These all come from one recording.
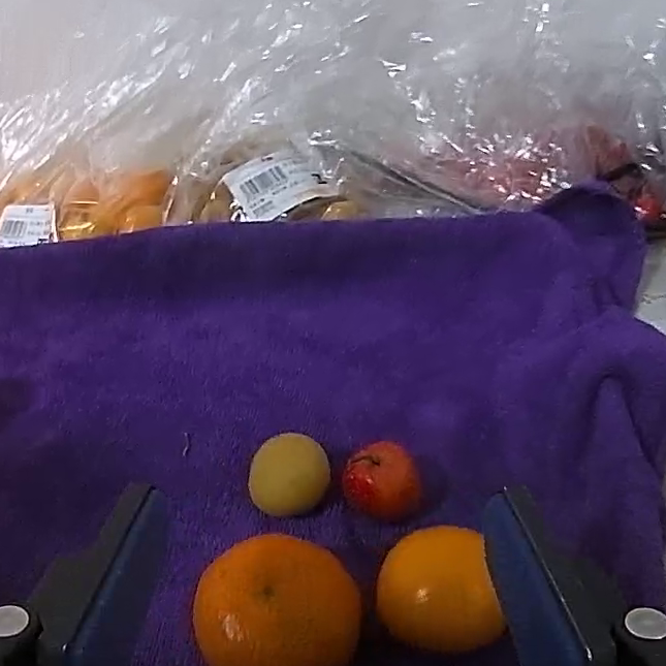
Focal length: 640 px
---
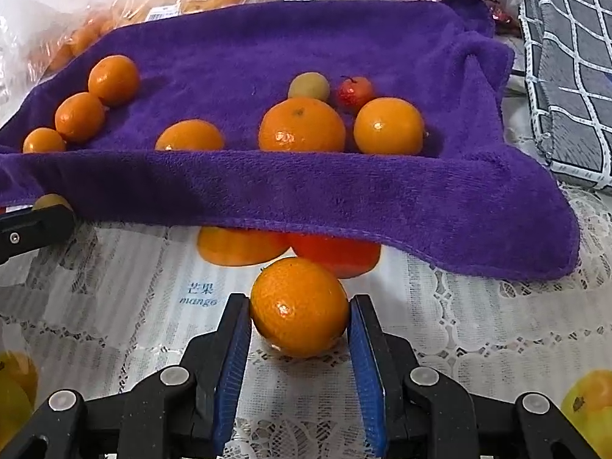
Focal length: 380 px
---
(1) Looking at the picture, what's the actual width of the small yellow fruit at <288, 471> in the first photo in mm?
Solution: 25 mm, roughly.
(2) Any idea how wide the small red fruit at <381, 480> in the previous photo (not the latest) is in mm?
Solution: My estimate is 23 mm.
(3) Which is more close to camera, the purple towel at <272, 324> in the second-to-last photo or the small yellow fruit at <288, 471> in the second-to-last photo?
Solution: the small yellow fruit
